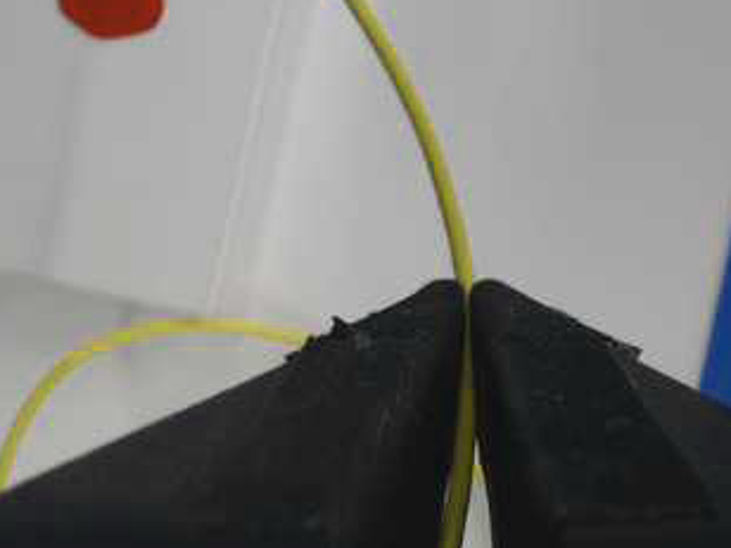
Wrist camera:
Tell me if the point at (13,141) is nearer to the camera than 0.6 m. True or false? true
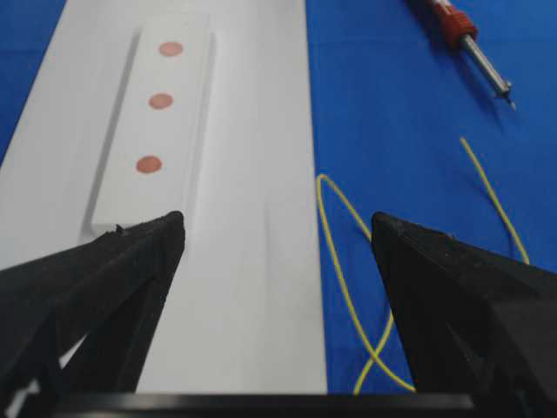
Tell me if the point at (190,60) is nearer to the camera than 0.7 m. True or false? true
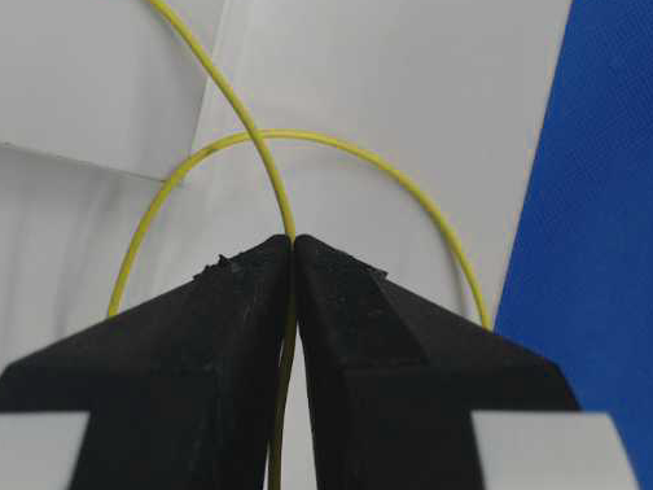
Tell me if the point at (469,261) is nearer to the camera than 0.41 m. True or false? true
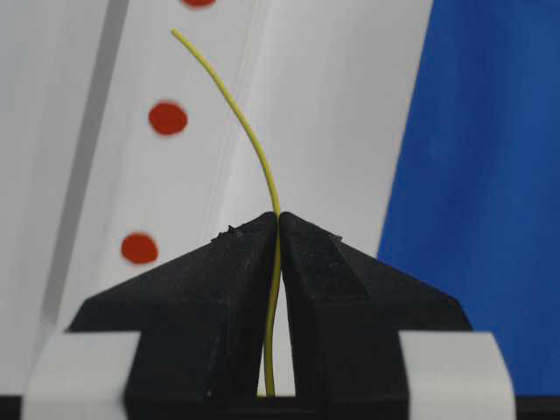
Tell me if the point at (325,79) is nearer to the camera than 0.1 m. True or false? false
